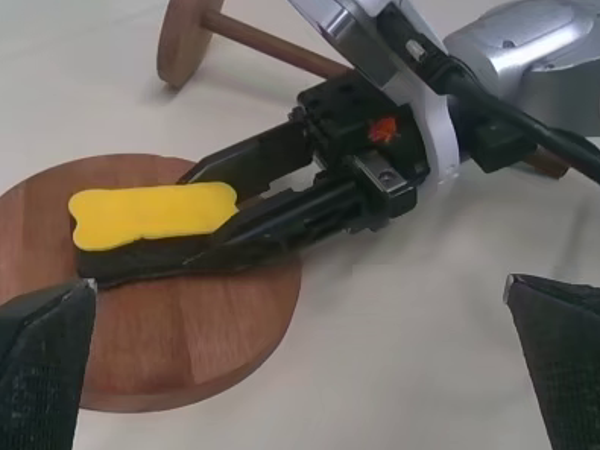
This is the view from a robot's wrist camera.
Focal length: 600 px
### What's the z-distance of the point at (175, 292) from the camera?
Maybe 223 mm.

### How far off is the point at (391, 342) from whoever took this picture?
About 243 mm from the camera.

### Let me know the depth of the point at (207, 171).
Estimated at 254 mm.

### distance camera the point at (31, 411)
Roughly 70 mm.

